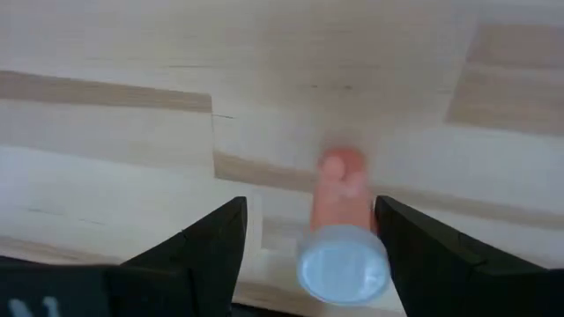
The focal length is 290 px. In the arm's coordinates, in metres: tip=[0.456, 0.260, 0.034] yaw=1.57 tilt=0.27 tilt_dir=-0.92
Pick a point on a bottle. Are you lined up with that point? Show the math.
Bottle: pixel (343, 198)
Spot straight below the gripper: (312, 208)
Offset right in the picture: about 0.011 m
Offset up in the picture: about 0.007 m
Picture right, in the arm's axes = (cos(yaw), sin(yaw)) = (cos(1.57), sin(1.57)) = (0.001, 1.000)
Picture up, in the arm's axes = (-sin(yaw), cos(yaw)) = (-1.000, 0.001)
Move = offset right * picture right + offset up * picture up = 0.011 * (0.001, 1.000) + 0.007 * (-1.000, 0.001) = (-0.007, 0.011) m
New position = tip + move = (0.456, 0.260) + (-0.007, 0.011) = (0.449, 0.271) m
Distance to move = sqrt((-0.007)^2 + 0.011^2) = 0.013 m
Lined up (within 0.02 m)? 0.013 < 0.02, so yes
